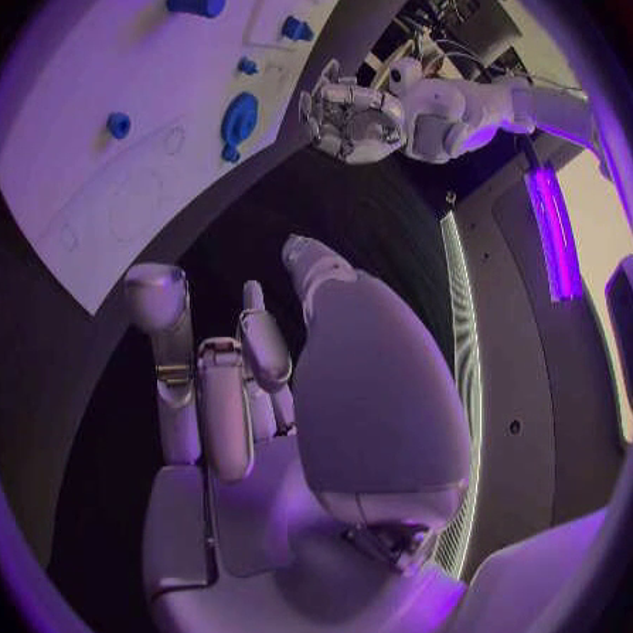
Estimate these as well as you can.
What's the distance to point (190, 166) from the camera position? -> 163 millimeters
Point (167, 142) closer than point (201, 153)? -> yes
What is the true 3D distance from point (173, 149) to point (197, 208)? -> 135 millimeters
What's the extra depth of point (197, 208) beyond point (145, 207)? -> 119 millimeters
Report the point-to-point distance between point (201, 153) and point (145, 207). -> 85 millimeters
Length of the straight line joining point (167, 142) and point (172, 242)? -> 142 millimeters
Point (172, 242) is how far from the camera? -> 223 millimeters
